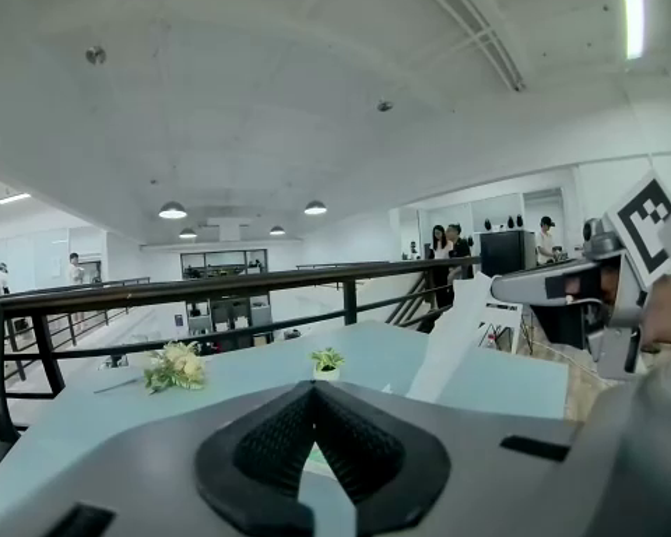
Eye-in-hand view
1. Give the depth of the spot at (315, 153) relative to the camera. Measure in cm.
407.6cm.
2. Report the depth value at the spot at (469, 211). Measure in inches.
180.8in.
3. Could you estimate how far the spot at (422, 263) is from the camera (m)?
1.410m.
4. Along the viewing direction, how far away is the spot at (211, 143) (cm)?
305.1cm.
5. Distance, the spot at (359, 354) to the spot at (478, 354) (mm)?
365mm.
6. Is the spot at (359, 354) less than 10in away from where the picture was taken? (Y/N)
N.
